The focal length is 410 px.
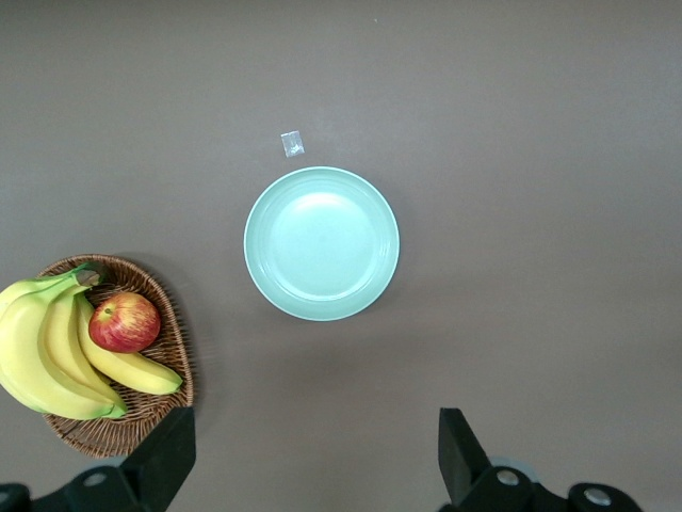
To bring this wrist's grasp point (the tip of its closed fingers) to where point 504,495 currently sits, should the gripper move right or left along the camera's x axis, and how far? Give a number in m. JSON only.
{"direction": "right", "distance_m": 0.048}

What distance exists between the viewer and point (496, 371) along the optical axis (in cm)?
57.3

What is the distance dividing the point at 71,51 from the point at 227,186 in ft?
0.841

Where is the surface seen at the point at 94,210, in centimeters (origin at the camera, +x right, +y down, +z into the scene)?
(-33.2, -6.6, 54.4)

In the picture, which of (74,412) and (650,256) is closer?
(74,412)

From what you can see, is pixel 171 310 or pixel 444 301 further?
pixel 444 301

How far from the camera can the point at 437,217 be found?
549 mm

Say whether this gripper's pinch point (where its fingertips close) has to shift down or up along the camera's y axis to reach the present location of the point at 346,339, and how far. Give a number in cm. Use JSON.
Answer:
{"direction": "down", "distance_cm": 4.6}

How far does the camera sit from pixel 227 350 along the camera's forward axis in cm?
56.7

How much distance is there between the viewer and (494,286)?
560 mm

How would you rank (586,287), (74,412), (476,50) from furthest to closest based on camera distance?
1. (586,287)
2. (476,50)
3. (74,412)

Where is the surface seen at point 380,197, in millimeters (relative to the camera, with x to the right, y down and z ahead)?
(46, -79, 521)

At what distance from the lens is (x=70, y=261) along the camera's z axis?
1.698 feet

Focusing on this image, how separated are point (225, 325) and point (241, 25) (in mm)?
390

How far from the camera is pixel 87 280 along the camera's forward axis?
48.2 cm

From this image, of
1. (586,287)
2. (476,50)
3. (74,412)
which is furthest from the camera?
(586,287)

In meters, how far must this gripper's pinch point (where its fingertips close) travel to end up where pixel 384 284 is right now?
0.376

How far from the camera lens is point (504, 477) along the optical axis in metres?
0.104

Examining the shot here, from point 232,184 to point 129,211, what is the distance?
14.3 centimetres

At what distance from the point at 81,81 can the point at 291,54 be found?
272mm

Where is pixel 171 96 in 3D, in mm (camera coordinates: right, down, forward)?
(-223, -211, 528)

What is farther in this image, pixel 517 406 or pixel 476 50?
pixel 517 406

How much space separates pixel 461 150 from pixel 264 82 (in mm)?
270

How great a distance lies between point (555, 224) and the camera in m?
0.551

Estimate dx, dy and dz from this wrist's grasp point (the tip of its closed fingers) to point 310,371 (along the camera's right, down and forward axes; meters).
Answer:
(-0.036, 0.091, 0.407)

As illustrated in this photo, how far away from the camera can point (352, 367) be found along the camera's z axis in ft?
1.873

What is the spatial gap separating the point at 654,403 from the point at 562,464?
15.6 cm
